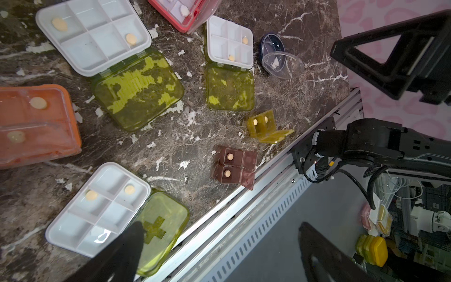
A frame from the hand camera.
How far from the tips of my gripper is the orange pillbox at (36, 125), in centimetres?
Answer:
20.1
How far does the brown pillbox at (234, 165) sit from the gripper fingertips, in centimetres?
Answer:
17.8
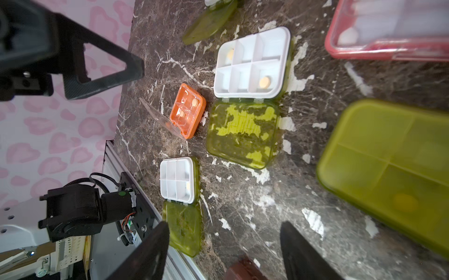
How far from the tips of my gripper is the orange pillbox, in centimetres?
Answer:
19.7
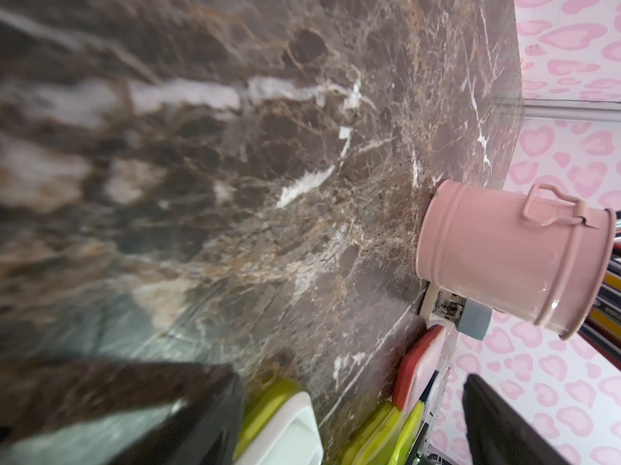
How far from the tips of my gripper is the grey-blue stapler at (471, 319), in centimetres?
Answer:
21.3
